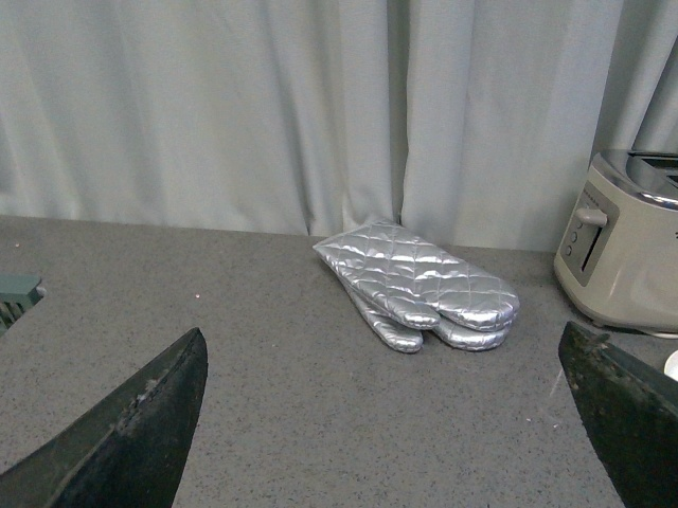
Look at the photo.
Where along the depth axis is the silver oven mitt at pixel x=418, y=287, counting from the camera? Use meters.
Maybe 0.539 m.
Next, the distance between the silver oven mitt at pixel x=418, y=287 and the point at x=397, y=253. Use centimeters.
Approximately 7.6 cm.
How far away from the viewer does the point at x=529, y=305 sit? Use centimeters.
Roughly 57.8 cm from the viewpoint.
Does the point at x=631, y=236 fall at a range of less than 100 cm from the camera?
yep
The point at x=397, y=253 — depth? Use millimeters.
Somewhere near 599 mm.
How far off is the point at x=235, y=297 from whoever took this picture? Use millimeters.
About 568 mm from the camera.
